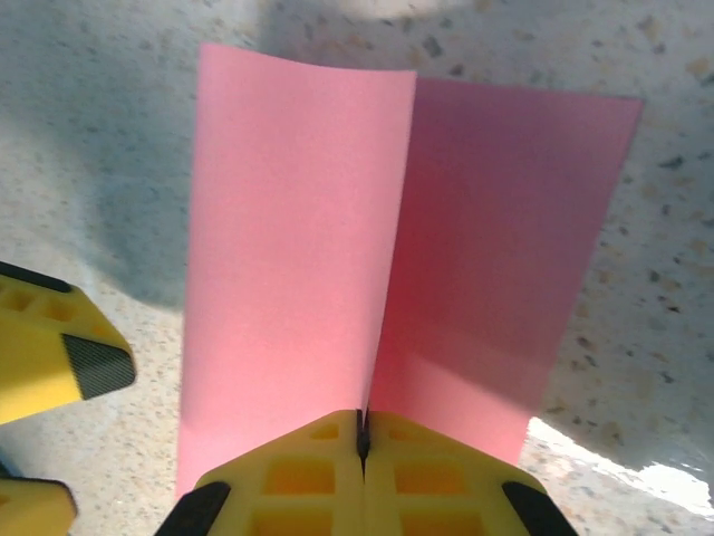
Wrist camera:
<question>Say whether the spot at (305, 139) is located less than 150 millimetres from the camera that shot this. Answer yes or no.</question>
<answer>yes</answer>
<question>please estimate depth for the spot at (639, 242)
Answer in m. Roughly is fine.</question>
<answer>0.08 metres</answer>
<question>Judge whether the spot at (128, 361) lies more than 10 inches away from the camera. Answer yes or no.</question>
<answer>no</answer>
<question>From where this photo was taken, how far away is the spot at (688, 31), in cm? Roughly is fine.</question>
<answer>7 centimetres</answer>
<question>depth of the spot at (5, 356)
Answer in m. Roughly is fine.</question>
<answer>0.14 metres</answer>
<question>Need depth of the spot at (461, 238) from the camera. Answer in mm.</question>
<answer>97 millimetres</answer>
